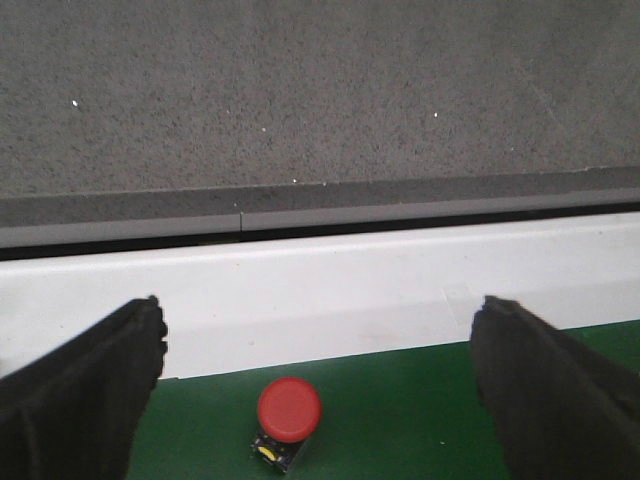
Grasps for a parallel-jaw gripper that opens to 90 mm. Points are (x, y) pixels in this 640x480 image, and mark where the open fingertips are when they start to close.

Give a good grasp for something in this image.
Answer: [[241, 410], [333, 429]]

